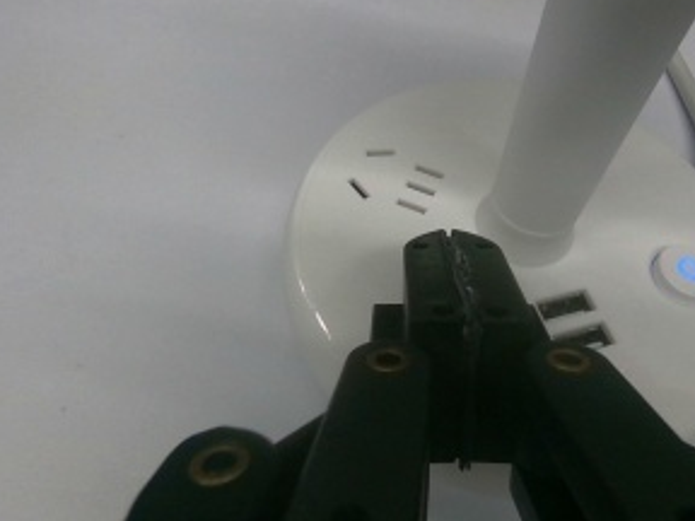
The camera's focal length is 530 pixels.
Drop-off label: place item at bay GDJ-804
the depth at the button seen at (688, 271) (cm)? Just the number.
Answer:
11.9
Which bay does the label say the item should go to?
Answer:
Bay GDJ-804
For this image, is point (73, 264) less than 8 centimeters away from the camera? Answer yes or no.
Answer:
No.
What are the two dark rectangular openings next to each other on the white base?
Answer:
They look like USB ports.
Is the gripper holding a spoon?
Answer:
No, the gripper isn't holding a spoon.
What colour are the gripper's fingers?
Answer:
The gripper's fingers are black.
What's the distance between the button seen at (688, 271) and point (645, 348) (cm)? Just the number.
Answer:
2.5
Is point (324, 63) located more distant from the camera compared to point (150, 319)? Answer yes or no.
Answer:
Yes.
